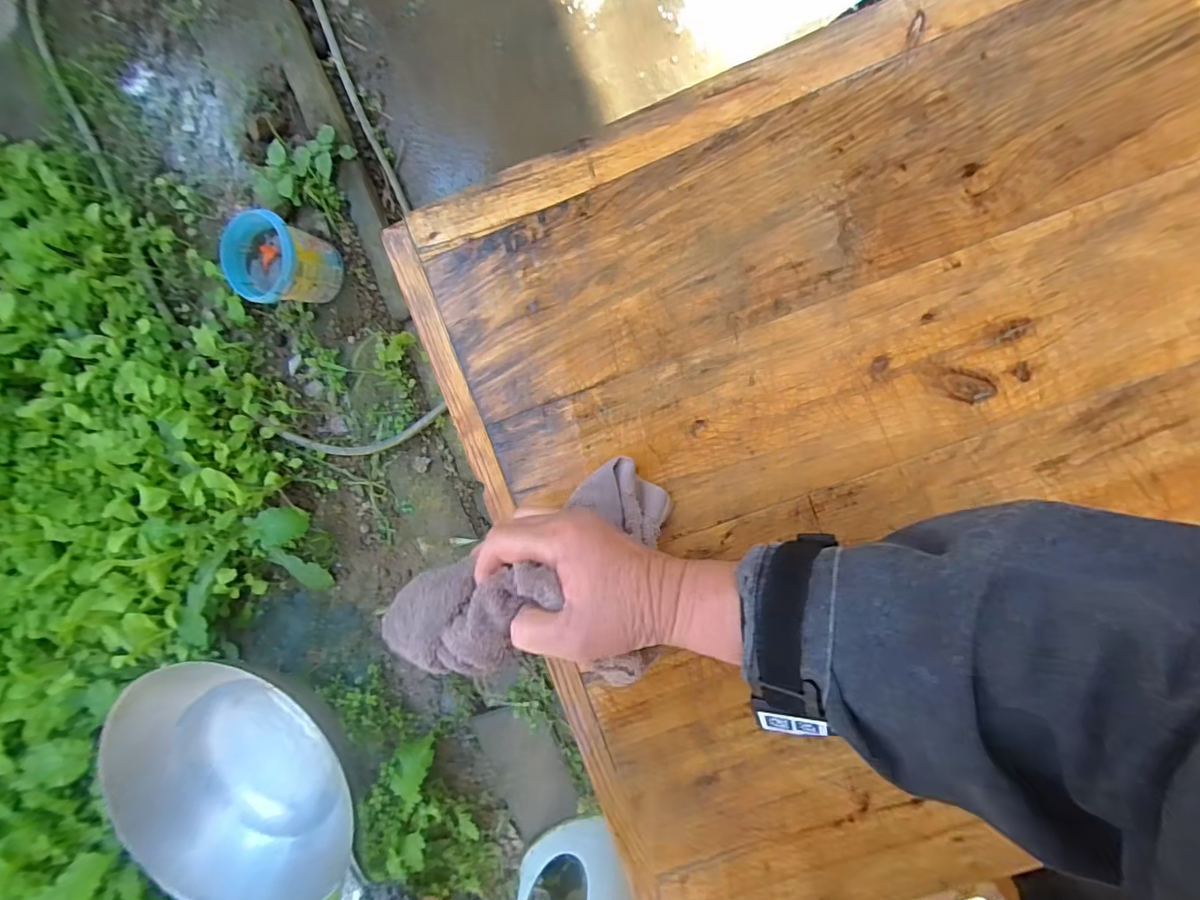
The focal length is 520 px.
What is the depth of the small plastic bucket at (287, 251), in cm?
85.6
